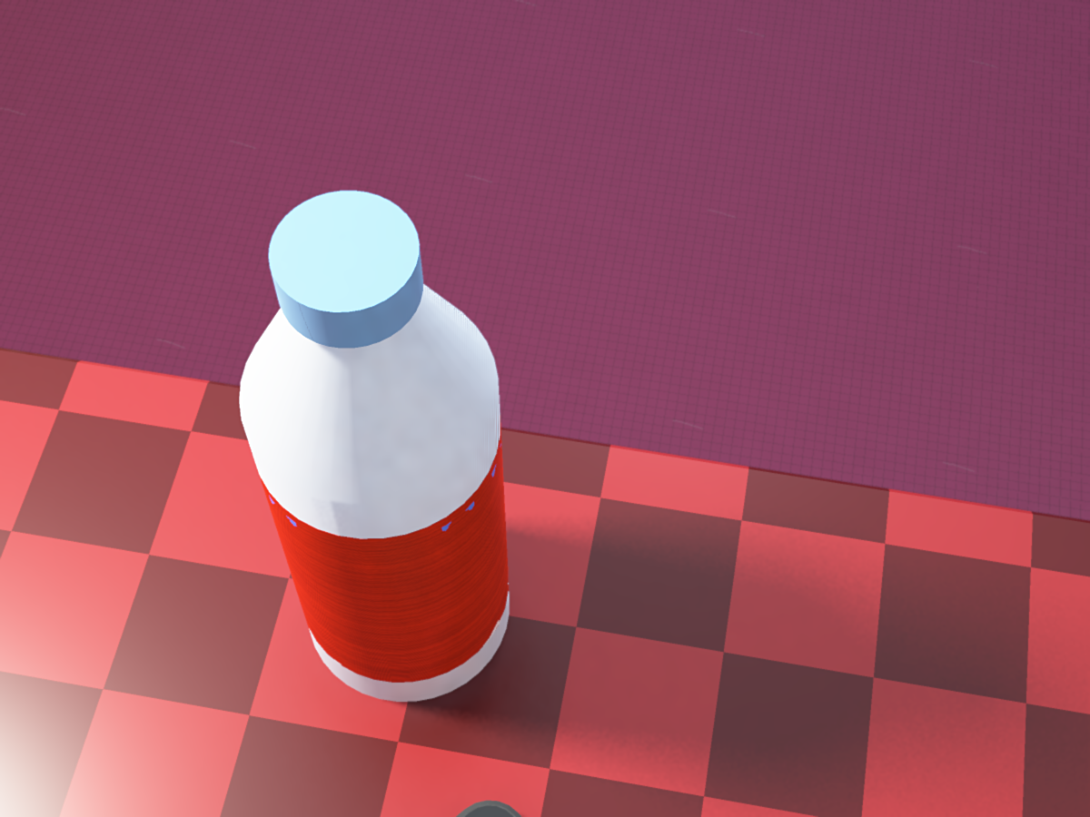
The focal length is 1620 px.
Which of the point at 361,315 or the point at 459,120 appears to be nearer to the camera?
the point at 361,315

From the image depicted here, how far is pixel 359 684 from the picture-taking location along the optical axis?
1.494 feet

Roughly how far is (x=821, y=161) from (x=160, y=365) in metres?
0.710

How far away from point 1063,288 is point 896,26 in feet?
1.232

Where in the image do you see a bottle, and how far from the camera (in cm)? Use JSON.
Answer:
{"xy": [380, 453], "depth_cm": 34.8}

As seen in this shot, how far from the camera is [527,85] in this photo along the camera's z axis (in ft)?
5.770

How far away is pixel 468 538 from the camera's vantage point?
15.39 inches

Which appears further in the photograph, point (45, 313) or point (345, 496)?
point (45, 313)

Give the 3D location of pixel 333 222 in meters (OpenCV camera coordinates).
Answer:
(-0.043, -0.038, 0.328)

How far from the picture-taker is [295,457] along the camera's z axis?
0.353m

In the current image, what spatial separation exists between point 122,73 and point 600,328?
0.614 metres

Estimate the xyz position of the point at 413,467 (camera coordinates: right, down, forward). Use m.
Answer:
(-0.029, 0.013, 0.353)

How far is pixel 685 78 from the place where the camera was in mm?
1764

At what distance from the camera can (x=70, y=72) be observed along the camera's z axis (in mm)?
1770

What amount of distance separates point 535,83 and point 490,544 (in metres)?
1.406

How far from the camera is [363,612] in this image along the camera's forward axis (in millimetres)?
407

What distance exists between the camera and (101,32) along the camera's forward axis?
1.800 m

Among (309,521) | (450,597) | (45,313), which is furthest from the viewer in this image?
(45,313)
